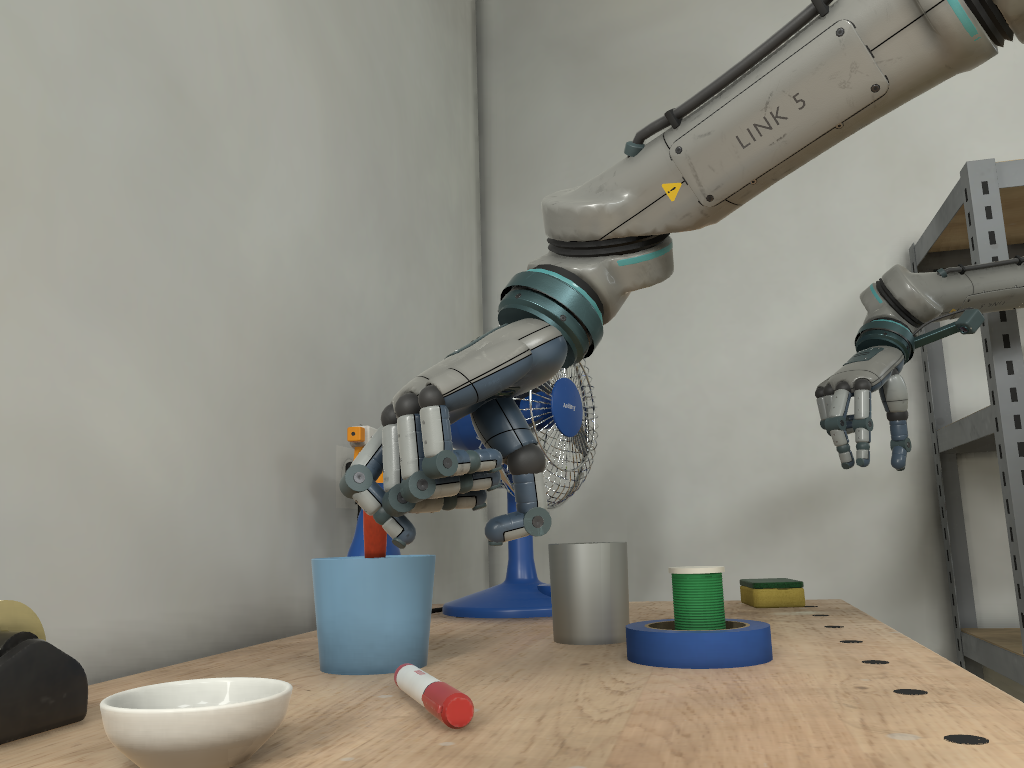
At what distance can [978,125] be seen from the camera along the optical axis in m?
1.627

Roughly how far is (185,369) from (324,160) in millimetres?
426

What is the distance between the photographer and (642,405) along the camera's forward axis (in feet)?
5.550

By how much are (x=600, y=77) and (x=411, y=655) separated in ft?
4.916

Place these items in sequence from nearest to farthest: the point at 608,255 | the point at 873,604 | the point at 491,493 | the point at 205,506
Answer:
the point at 608,255
the point at 205,506
the point at 873,604
the point at 491,493

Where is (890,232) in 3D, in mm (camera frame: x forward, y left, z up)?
(1633, -732, 293)

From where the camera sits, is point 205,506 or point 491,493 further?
point 491,493

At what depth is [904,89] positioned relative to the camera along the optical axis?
411 millimetres

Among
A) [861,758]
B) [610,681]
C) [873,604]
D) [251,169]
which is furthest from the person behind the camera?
[873,604]

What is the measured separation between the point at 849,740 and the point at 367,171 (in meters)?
1.031

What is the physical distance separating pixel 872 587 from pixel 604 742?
1.303m

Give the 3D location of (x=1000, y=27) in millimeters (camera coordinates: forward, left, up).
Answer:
(382, -221, 161)

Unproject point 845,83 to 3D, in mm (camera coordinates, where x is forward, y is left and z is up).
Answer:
(417, -165, 148)

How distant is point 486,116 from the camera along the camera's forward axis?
1.883m

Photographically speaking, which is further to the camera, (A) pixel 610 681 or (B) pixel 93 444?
(B) pixel 93 444

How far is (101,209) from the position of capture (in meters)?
0.677

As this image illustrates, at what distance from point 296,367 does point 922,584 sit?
118.8 centimetres

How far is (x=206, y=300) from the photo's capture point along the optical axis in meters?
0.810

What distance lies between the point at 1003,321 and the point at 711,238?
0.636m

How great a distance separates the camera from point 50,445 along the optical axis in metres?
0.607

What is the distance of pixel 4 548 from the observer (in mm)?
562

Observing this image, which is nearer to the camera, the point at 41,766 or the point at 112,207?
the point at 41,766

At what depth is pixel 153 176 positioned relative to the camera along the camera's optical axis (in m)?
0.745
